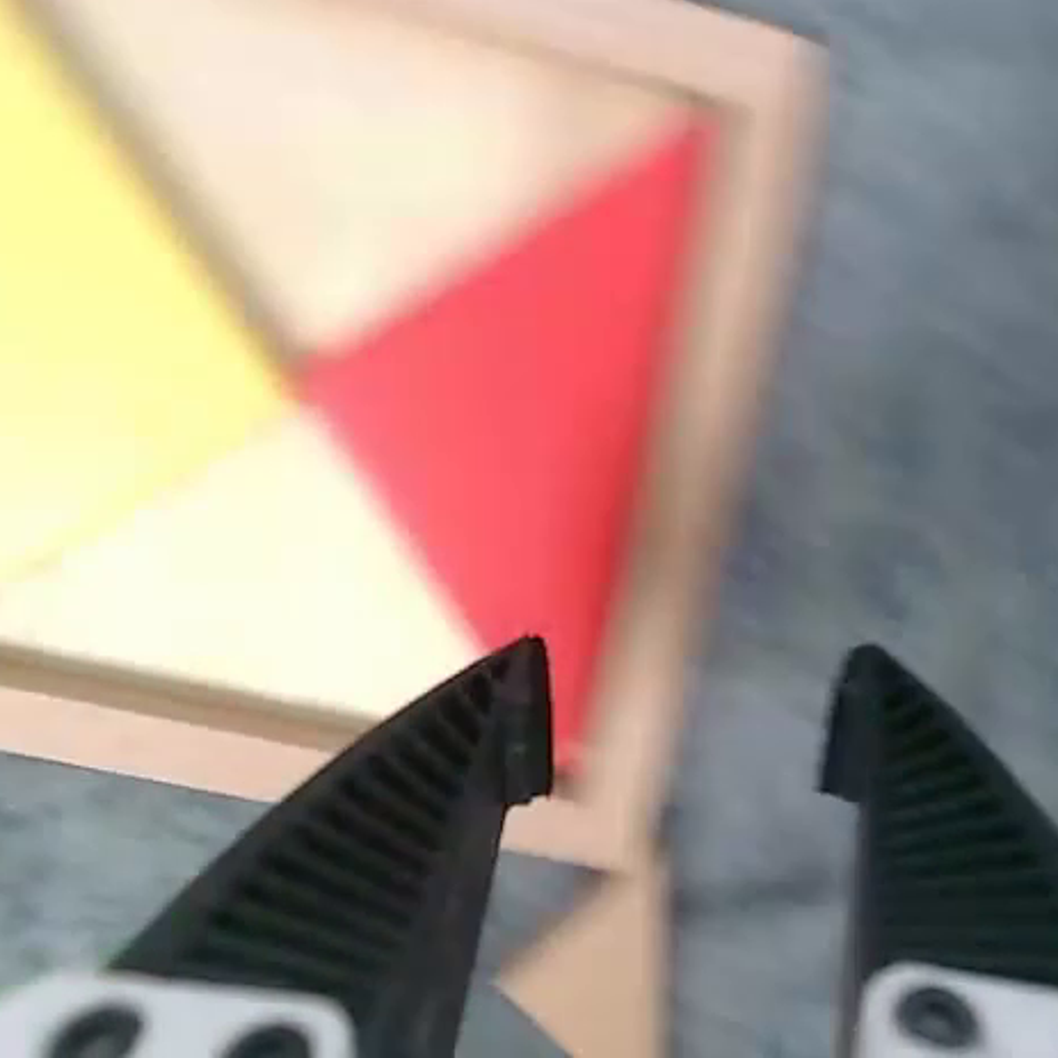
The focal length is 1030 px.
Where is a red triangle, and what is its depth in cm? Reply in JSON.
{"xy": [497, 407], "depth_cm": 15.1}
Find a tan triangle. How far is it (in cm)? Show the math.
Position in the image: (592, 979)
Opposite edges: (522, 957), (666, 957)
Size in the image = 666 - 522 = 144 px
True size ≈ 2.2 cm
Distance from the camera = focal length · true size / size in the image = 1030 · 2.2 / 144 = 15.7 cm
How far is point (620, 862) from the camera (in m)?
0.160
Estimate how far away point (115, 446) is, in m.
0.145
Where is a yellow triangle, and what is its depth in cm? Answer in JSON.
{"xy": [74, 362], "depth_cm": 14.3}
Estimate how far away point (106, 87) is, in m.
0.138
